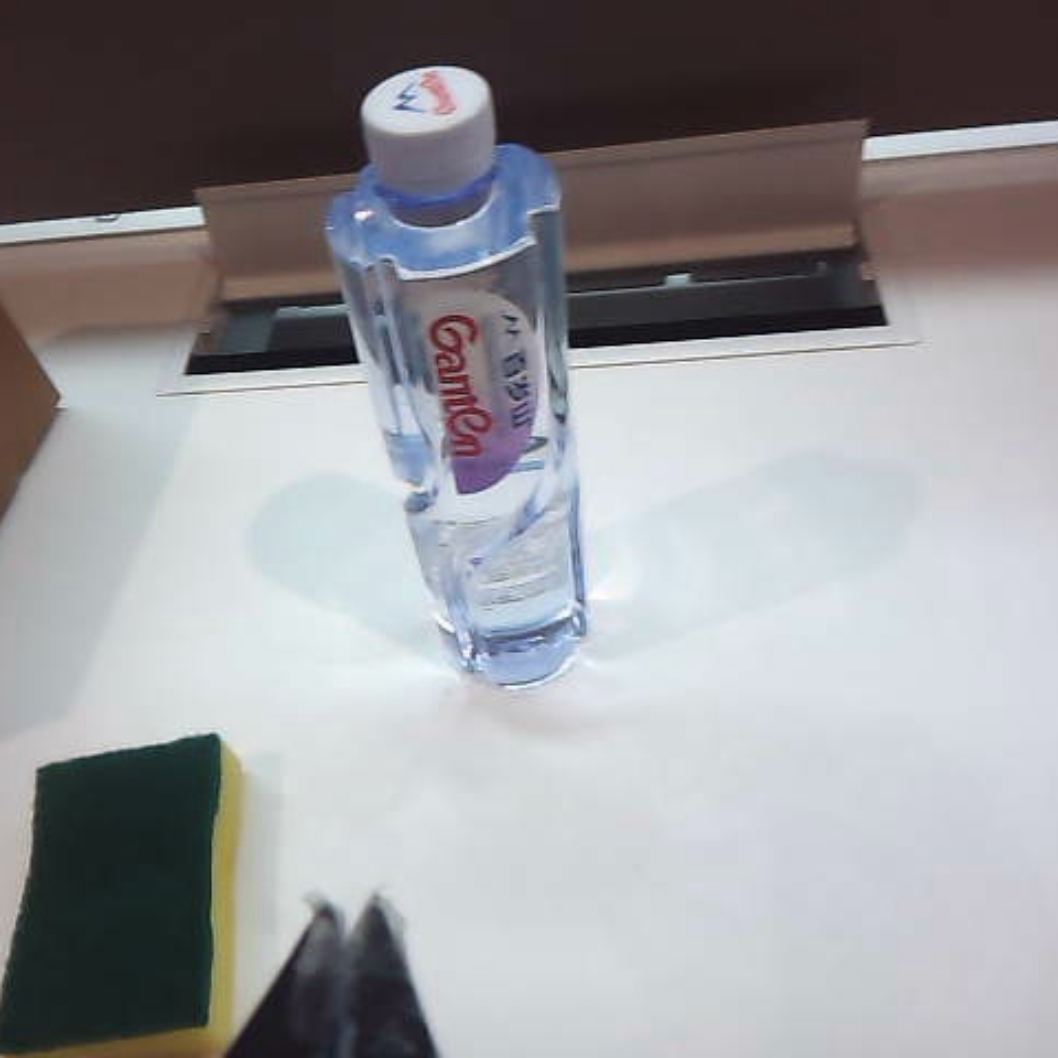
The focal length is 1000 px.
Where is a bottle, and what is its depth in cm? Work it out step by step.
Location: (472, 375)
Endpoints: (369, 383), (567, 370)
Size in the image = sqrt((567 - 369)^2 + (383 - 370)^2) = 198 px
Physical size: about 5.8 cm
Distance = focal length * physical size / size in the image = 1000 * 5.8 / 198 = 29.3 cm
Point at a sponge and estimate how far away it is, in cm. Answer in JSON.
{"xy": [124, 889], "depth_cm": 34.3}
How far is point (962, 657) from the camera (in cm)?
38.1
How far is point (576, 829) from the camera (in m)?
0.361
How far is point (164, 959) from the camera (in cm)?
32.5
